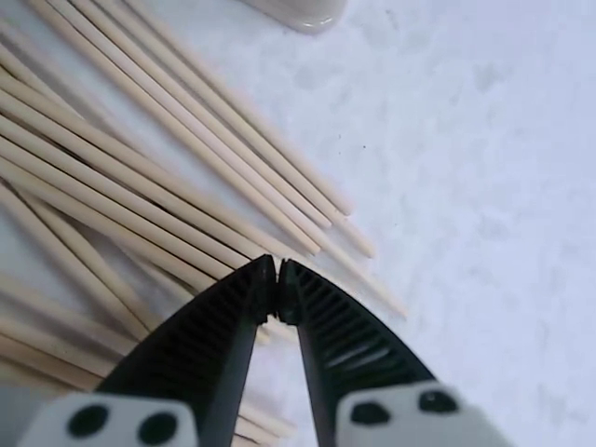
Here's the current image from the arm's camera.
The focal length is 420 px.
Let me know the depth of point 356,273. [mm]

The depth is 172 mm.

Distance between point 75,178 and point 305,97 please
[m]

The distance is about 0.101 m.

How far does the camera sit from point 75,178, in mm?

Roughly 150 mm.

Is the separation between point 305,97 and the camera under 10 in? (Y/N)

Y

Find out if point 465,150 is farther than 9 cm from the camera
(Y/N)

Y

